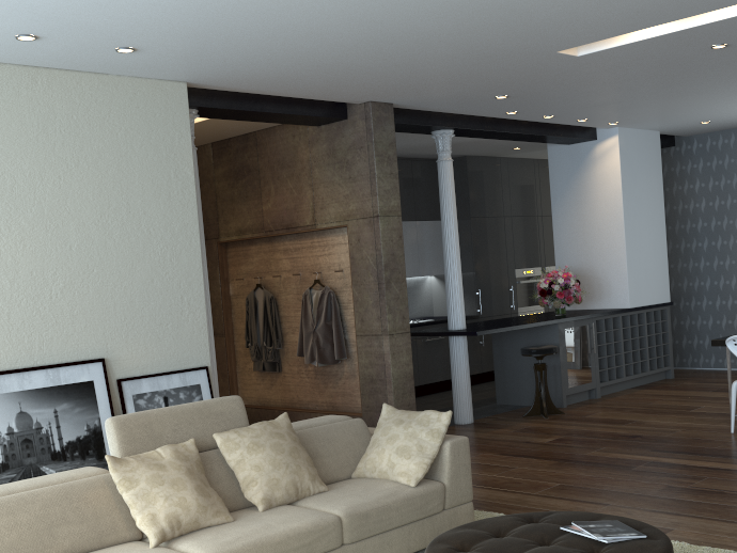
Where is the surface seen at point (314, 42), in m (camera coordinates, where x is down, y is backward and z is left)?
(-1.44, -5.90, 0.33)

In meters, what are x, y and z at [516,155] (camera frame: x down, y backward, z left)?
(-1.63, -12.77, -2.00)

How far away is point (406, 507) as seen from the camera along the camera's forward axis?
4.96m

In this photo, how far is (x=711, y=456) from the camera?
22.7ft

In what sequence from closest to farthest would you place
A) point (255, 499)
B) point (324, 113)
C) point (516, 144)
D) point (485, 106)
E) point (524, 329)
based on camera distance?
point (255, 499)
point (324, 113)
point (485, 106)
point (524, 329)
point (516, 144)

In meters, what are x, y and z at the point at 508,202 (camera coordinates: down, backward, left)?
(-1.01, -12.88, -1.91)

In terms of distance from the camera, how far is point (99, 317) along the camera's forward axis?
6243 mm

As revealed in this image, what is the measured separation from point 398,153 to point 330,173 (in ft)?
11.0

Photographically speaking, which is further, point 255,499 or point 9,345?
point 9,345

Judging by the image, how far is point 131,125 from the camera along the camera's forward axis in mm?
6483

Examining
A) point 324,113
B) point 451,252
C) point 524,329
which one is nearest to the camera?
point 324,113

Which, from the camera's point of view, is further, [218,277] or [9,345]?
[218,277]

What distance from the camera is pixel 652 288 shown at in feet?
36.2

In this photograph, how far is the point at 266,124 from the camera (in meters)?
8.84

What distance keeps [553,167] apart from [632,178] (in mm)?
973

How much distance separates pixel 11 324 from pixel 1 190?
2.65 ft

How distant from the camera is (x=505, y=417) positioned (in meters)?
9.45

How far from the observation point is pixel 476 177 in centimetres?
1244

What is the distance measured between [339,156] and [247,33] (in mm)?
2797

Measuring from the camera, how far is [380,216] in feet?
26.4

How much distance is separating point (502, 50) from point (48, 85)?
2.96m

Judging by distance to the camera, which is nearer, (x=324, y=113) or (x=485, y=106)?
(x=324, y=113)

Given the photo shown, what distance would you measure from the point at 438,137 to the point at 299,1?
4403mm
